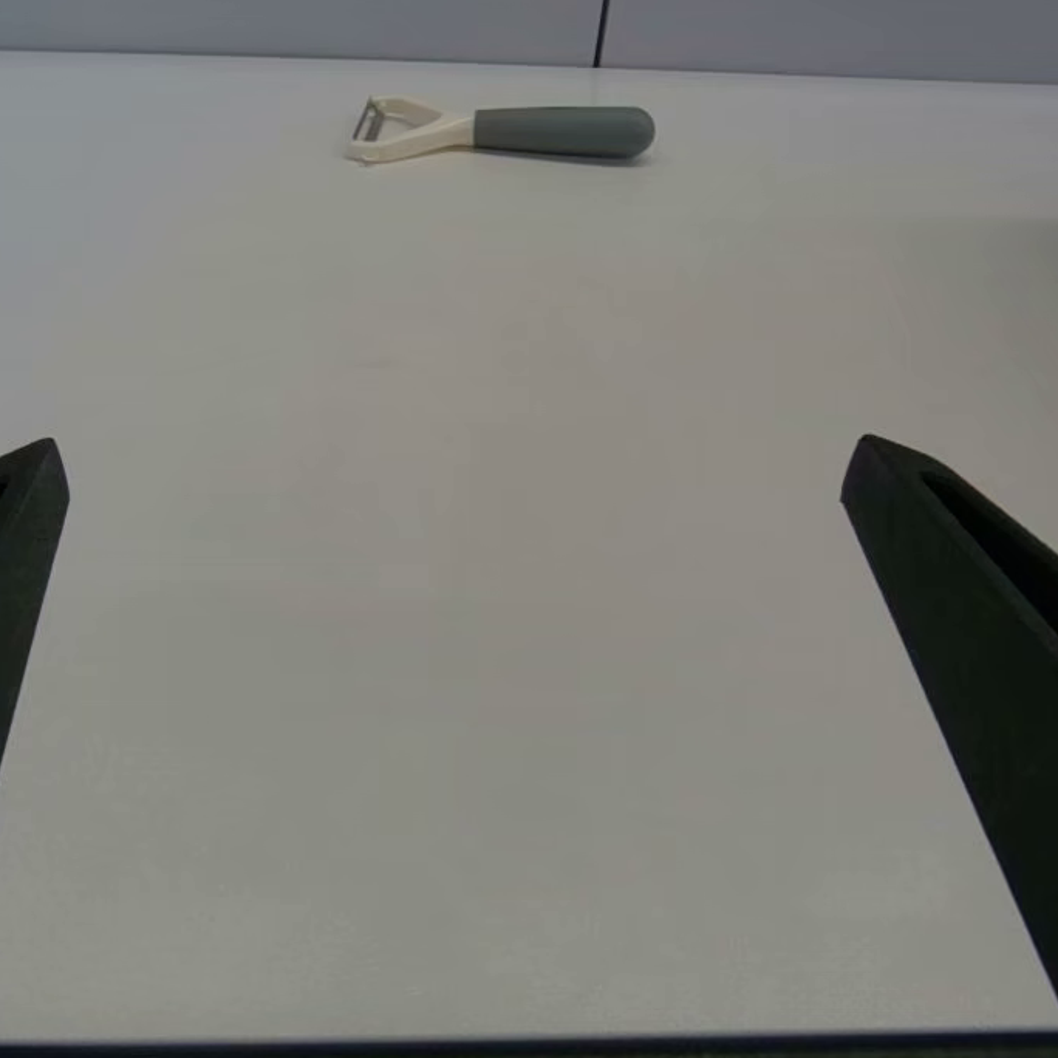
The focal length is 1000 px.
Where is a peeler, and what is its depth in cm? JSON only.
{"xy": [560, 132], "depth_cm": 46.8}
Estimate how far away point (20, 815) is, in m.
0.208
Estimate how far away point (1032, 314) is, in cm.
37.9
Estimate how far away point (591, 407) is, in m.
0.325
